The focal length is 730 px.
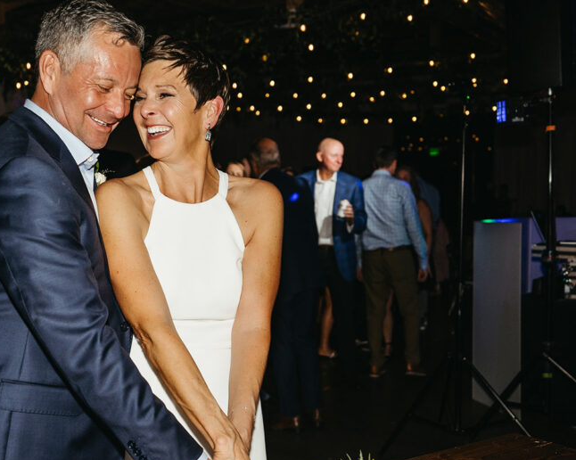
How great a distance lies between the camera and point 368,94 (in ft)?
40.6

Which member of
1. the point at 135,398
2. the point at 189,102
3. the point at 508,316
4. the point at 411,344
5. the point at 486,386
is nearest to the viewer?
the point at 135,398

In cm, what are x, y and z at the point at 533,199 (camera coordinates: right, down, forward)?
(475, -60, 1388)

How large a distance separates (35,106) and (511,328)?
160 inches

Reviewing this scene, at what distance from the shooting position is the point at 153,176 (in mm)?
1731

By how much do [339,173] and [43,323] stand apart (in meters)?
4.59

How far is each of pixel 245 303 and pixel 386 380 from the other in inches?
171

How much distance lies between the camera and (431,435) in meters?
4.40

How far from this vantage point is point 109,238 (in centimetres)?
159

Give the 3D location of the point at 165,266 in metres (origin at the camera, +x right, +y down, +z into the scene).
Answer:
(-0.28, 0.09, 1.70)

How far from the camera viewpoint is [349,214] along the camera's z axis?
5.72 meters

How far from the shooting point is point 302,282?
476 centimetres

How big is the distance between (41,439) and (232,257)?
59cm

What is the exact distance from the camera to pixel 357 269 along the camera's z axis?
6.41 m

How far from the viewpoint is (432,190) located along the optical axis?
8.34m

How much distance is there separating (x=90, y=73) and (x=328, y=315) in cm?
547

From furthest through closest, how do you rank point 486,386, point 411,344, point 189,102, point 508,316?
point 411,344, point 508,316, point 486,386, point 189,102

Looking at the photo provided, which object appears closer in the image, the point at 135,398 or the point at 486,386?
the point at 135,398

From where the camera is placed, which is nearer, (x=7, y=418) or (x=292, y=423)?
(x=7, y=418)

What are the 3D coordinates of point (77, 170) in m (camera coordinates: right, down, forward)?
(-0.43, -0.12, 1.53)

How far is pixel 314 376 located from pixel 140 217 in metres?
3.23

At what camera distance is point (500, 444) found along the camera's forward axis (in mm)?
1724

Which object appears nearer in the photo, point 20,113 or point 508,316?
point 20,113
